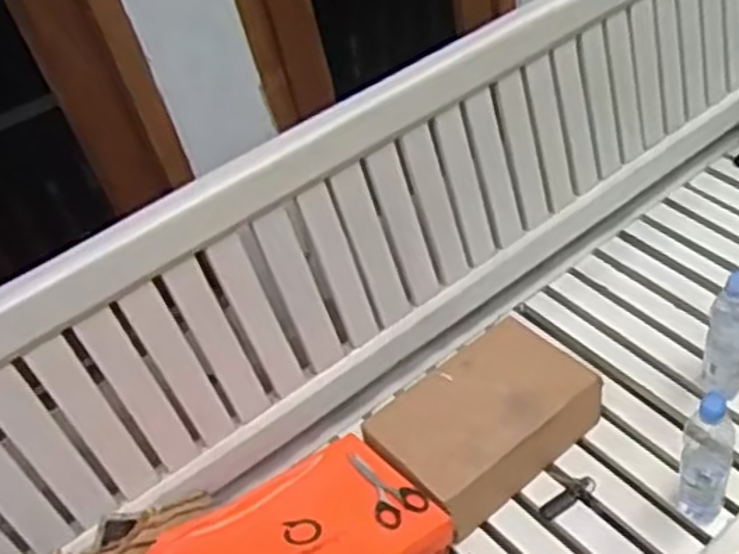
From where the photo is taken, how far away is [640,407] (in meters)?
1.30

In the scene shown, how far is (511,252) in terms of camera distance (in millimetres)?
1531

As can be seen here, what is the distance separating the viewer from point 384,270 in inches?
55.39

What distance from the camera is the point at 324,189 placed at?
50.41 inches

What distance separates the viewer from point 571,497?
1.27 meters

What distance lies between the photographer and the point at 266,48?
54.87 inches

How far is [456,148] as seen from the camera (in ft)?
4.58

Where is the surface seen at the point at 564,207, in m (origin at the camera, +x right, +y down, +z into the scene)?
(0.361, -0.126, 1.574)

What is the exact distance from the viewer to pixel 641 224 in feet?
5.72

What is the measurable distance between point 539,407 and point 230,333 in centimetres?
46.0

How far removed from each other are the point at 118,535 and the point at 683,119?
127.6 centimetres

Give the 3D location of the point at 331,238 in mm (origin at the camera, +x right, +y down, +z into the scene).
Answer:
(-51, -54, 1323)

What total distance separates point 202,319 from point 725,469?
0.75 metres

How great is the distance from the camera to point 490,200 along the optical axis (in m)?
1.48

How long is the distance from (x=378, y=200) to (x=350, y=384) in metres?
0.30

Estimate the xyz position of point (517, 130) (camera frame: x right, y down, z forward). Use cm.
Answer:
(25.0, -24.1, 145.4)

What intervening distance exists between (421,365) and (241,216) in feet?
1.49

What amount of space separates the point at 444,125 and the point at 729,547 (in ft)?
2.50
